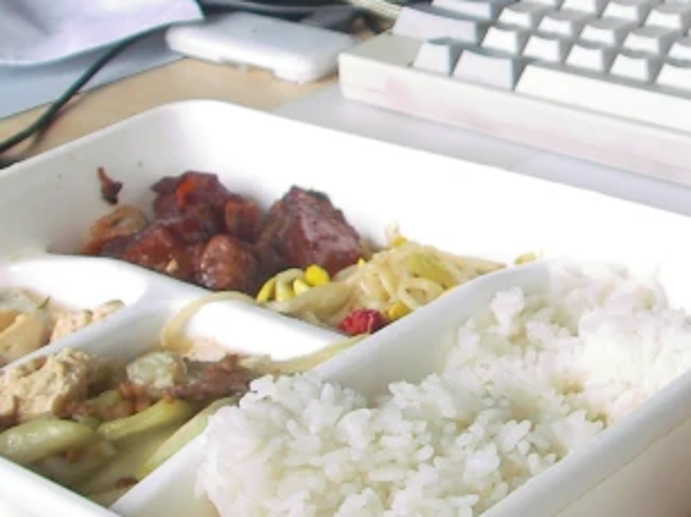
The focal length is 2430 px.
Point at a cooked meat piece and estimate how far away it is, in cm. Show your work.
Location: (308, 233)
Opposite edges: (263, 229), (362, 242)
Apparent size = sqrt((362 - 263)^2 + (242 - 229)^2) = 100 px
True size: about 3.0 cm
Depth = focal length * true size / apparent size = 2430 * 3.0 / 100 = 72.9 cm
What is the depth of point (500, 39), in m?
0.789
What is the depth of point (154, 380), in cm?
64.9
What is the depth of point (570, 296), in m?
0.654
